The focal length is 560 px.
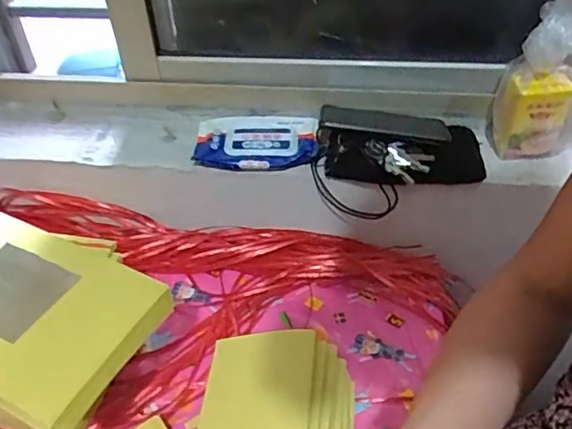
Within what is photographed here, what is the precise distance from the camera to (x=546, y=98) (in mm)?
641

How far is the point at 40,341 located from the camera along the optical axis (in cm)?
49.9

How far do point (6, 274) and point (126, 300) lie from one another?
0.14m

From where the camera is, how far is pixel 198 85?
31.68 inches

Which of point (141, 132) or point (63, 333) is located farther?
point (141, 132)

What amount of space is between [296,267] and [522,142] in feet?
1.07

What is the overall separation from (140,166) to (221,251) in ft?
0.53

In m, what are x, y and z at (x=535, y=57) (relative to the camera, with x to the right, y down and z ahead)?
(0.280, -0.176, 0.624)

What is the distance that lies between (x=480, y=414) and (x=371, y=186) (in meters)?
0.36

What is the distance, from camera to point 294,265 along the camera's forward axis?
74.0cm

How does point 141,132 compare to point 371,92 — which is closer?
point 371,92

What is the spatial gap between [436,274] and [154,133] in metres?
0.45

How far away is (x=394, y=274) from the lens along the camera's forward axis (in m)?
0.73

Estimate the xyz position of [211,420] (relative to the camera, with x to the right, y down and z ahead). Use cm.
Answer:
(-6.9, 19.1, 51.5)

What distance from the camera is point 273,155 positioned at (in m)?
0.73

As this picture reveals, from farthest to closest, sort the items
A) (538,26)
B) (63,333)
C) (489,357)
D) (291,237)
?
1. (291,237)
2. (538,26)
3. (63,333)
4. (489,357)

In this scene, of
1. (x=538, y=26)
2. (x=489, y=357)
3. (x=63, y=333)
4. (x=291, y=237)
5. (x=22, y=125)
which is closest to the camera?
(x=489, y=357)

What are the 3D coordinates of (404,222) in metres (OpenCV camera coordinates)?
(0.152, 0.010, 0.713)

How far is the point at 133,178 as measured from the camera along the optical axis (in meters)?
0.78

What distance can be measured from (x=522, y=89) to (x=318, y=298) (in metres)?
0.36

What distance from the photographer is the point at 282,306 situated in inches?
29.09

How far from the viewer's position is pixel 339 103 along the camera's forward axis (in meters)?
0.76
